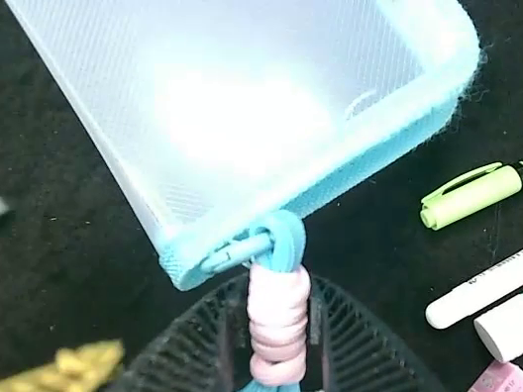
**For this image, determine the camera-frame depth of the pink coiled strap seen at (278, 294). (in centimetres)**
11 cm.

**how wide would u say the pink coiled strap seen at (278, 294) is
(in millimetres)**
15 mm.

